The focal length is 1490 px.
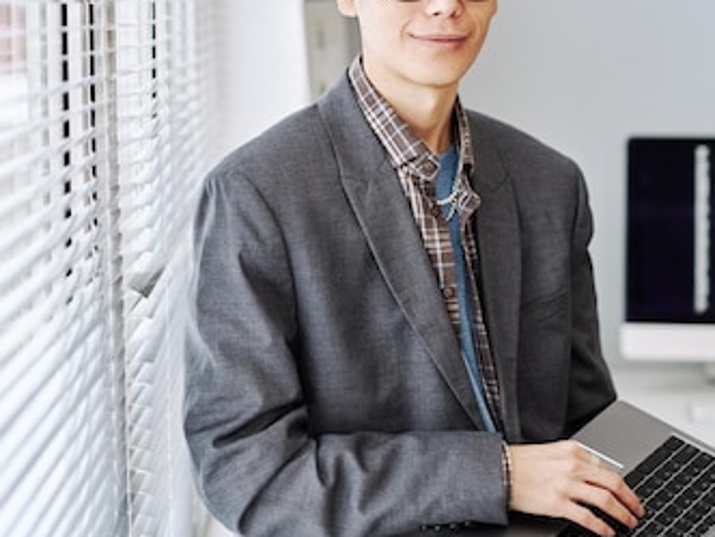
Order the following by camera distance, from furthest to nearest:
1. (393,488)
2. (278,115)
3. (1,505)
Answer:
1. (278,115)
2. (393,488)
3. (1,505)

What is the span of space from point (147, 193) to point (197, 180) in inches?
18.5

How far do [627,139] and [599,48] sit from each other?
30cm

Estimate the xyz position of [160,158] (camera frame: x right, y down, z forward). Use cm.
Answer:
(-23, -13, 172)

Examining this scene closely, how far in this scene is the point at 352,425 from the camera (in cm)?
142

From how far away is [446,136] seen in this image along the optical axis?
1541 mm

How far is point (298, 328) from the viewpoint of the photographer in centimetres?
141

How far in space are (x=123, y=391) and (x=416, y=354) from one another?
0.28m

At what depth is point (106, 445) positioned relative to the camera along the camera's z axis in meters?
1.36

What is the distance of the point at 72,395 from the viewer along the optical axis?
1.22m

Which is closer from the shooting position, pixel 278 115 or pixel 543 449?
pixel 543 449

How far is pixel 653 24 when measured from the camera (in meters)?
3.00

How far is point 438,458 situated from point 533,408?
0.23 m

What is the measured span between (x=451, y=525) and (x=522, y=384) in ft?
0.65

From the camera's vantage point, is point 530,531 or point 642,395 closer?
point 530,531

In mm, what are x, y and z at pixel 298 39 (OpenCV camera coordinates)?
(-101, -389, 2532)

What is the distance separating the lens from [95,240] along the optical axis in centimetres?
129

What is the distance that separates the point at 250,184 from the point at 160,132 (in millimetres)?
340

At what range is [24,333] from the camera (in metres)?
1.03

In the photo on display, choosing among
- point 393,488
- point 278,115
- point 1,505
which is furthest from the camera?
point 278,115

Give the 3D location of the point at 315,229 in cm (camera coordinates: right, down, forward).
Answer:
(-4, -4, 140)

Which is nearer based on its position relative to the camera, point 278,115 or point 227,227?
point 227,227

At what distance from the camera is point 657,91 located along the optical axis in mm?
3019
